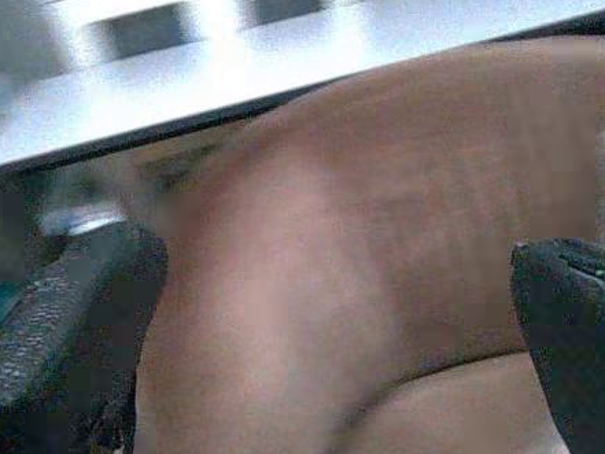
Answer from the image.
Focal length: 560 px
Query: I'd like the distance from the camera to the spot at pixel (x=421, y=375).
Result: 733 mm
Query: What distance separates the spot at pixel (x=548, y=314) from the camera?
Result: 89 mm
Query: Compare the depth of the spot at pixel (x=561, y=403) and the spot at pixel (x=382, y=214). Which is farther?
Result: the spot at pixel (x=382, y=214)
Query: Is the spot at pixel (x=238, y=323) nearer to the camera than the spot at pixel (x=398, y=183), or the other way round?
Result: the spot at pixel (x=238, y=323)
Query: Estimate the real-world distance between the spot at pixel (x=421, y=375) and the spot at pixel (x=561, y=403).
Result: 677 mm
Query: how far is the spot at pixel (x=398, y=183) from the spot at pixel (x=277, y=217) in real life
Result: 159 mm
Query: Estimate depth: the spot at pixel (x=277, y=217).
Result: 623 mm
